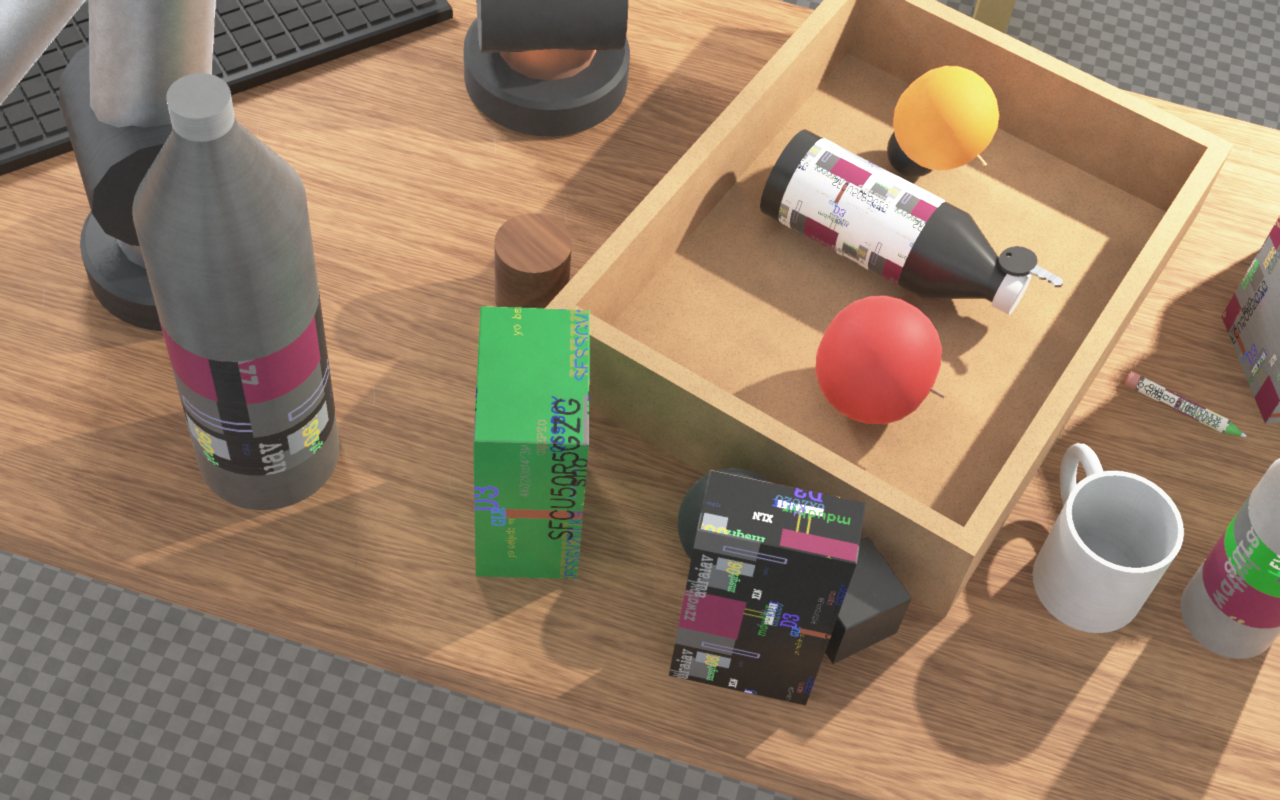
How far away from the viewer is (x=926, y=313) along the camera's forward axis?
3.816 feet

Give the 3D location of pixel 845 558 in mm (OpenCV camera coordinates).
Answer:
(103, 80, 855)

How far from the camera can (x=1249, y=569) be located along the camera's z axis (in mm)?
964

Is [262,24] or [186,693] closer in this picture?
[262,24]

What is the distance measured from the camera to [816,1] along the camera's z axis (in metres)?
2.71

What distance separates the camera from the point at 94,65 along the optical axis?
97.7 cm

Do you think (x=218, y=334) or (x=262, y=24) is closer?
(x=218, y=334)

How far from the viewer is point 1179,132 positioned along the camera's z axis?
1.18m

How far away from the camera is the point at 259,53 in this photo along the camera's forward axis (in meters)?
1.24

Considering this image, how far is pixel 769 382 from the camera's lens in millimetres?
1121

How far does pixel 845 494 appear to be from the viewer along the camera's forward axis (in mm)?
1004

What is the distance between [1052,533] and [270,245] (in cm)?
48.9

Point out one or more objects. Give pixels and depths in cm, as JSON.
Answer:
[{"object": "bottle", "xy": [885, 224], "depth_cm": 113.1}]

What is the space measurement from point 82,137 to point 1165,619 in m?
0.72

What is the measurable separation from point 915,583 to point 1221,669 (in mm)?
192

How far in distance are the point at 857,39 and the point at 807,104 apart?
6.9 centimetres

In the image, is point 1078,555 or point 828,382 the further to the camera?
point 828,382

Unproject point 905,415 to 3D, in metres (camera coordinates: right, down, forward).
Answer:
(0.168, 0.010, 1.076)
